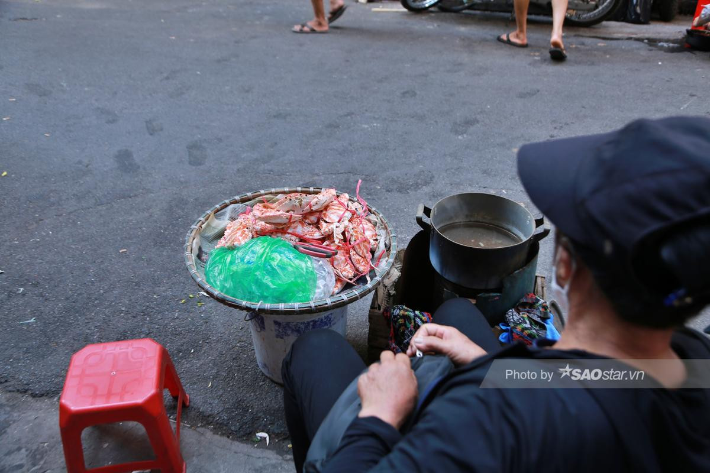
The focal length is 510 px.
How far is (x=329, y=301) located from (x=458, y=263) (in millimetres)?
607

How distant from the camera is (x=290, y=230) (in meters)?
2.20

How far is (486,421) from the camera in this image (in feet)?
3.10

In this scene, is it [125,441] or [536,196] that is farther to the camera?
[125,441]

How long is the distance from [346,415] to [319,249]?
919 millimetres

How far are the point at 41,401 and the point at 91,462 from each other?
1.54 ft

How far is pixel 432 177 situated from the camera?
3953 millimetres

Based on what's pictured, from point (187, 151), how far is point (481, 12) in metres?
6.05

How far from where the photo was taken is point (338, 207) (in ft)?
7.37

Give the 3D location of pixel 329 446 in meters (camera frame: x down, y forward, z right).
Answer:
(0.53, 1.28, -0.06)

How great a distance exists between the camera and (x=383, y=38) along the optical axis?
276 inches

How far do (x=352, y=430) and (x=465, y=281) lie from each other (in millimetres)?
1158

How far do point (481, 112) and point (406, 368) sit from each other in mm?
4069

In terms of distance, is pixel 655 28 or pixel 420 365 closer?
pixel 420 365

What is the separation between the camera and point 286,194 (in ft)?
7.97

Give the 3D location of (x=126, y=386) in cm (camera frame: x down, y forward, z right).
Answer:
(56, 188, -85)

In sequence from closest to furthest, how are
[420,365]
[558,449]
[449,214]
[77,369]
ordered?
[558,449], [420,365], [77,369], [449,214]

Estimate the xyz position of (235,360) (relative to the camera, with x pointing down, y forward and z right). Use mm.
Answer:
(633, 2590, -608)

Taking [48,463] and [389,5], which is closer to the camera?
[48,463]

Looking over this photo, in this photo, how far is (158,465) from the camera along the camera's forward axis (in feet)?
6.47

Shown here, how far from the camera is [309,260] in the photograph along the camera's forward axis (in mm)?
2068

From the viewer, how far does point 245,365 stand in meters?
2.57

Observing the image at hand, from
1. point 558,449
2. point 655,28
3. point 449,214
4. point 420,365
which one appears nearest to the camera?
point 558,449
